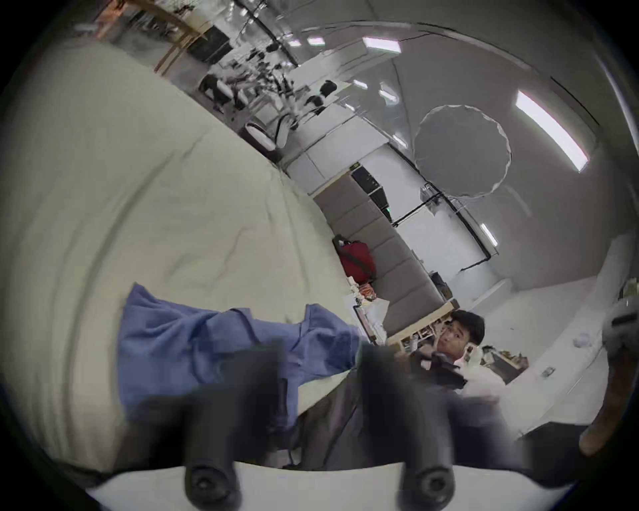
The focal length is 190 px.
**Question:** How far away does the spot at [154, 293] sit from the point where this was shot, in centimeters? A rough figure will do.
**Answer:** around 16 centimeters

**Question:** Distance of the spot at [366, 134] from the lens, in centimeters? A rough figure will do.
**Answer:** around 266 centimeters

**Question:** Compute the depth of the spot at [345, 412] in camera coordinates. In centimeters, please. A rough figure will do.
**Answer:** around 35 centimeters

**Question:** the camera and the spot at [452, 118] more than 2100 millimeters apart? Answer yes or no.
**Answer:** no

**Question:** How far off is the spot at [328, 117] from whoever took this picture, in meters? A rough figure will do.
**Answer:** around 3.17 meters

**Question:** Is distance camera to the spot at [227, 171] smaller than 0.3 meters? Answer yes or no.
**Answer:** no

